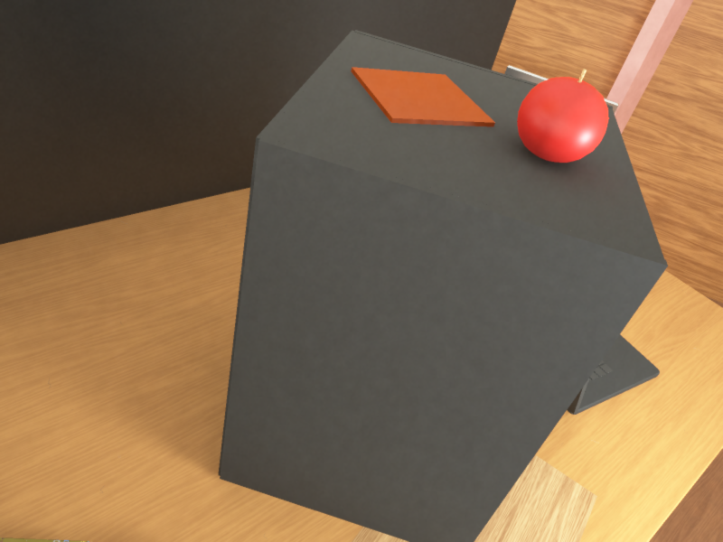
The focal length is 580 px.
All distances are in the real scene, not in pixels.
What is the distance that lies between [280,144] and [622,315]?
0.280 meters

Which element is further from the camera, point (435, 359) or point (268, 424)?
point (268, 424)

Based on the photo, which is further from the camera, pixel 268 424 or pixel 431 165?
pixel 268 424

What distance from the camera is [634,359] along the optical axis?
1.003 metres

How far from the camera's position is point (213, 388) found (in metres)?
0.783

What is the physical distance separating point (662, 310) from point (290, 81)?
33.48 inches

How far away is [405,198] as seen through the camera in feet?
1.359

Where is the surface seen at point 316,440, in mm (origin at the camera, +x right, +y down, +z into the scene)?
(-46, 175, 602)

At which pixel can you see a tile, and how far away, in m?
(420,98), 0.530 m

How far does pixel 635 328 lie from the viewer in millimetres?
1092

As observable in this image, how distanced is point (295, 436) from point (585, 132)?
402mm

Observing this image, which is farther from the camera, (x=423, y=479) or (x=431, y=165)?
(x=423, y=479)

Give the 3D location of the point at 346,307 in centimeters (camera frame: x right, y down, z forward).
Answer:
(-1.2, 3.1, 48.7)

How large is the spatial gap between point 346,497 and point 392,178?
0.401 meters

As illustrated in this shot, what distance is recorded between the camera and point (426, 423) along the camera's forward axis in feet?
1.804

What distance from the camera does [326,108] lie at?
0.479m

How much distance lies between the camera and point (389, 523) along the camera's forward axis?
664 mm

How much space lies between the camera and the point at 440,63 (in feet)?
2.068
